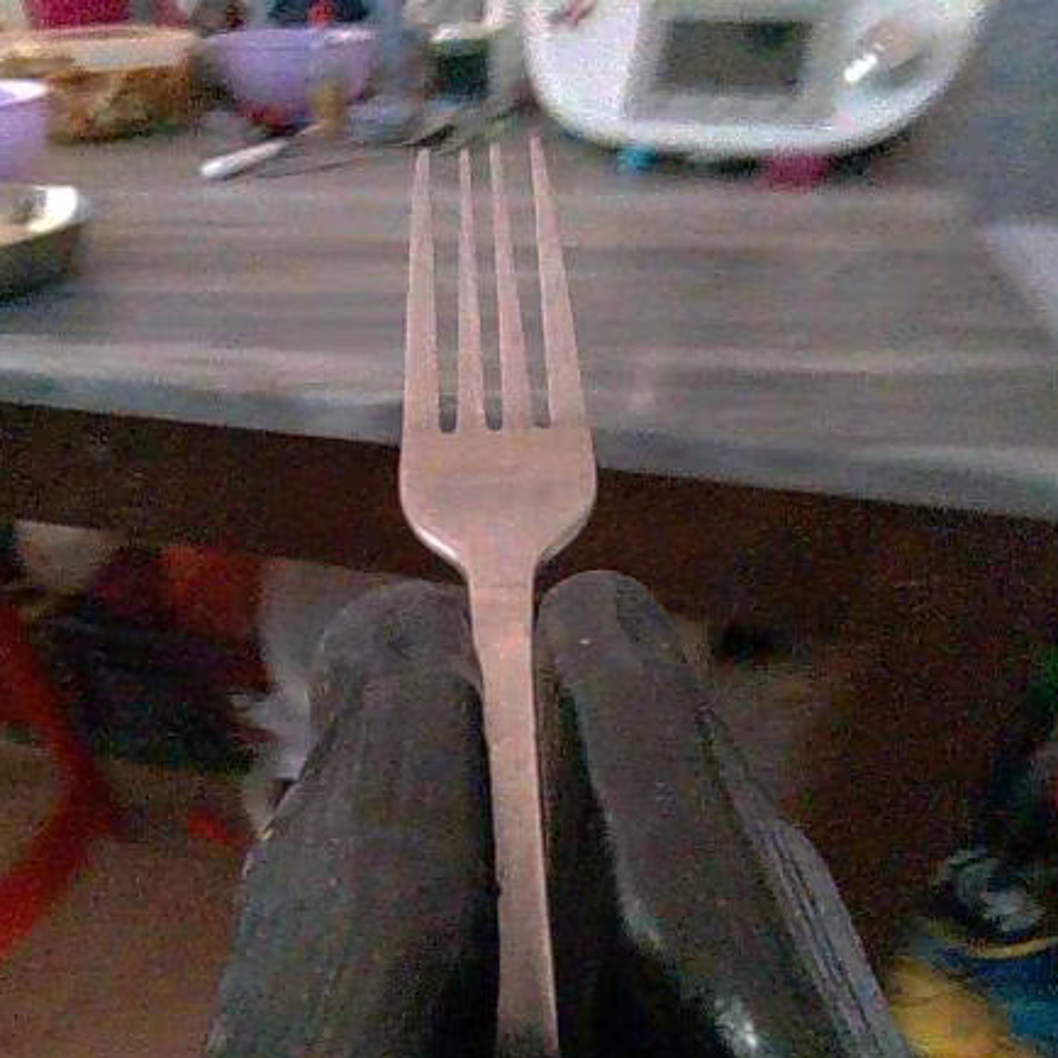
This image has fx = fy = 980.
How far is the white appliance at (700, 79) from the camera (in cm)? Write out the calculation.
Physical size ≈ 25.1 cm
Edges: (532, 79), (951, 79)
Size in the image = 951 − 532 = 419 px
Depth = focal length × physical size ÷ size in the image = 980 × 25.1 ÷ 419 = 58.7 cm
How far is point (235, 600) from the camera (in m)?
1.020
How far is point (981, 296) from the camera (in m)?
0.411
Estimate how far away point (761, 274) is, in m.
0.440
